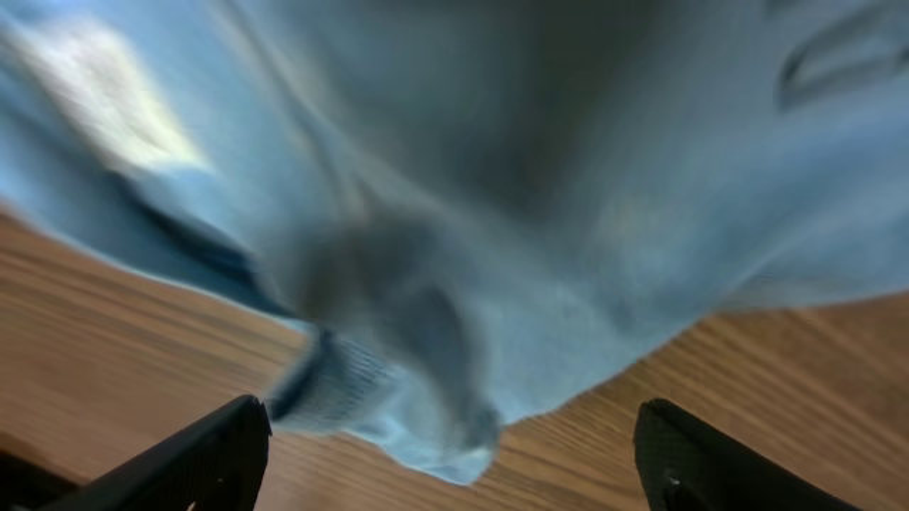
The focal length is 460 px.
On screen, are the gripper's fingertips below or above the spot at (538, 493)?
Above
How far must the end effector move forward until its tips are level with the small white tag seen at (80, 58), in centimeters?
6.1 cm
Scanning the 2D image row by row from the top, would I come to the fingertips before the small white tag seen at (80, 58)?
No
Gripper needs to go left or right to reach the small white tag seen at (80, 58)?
Left
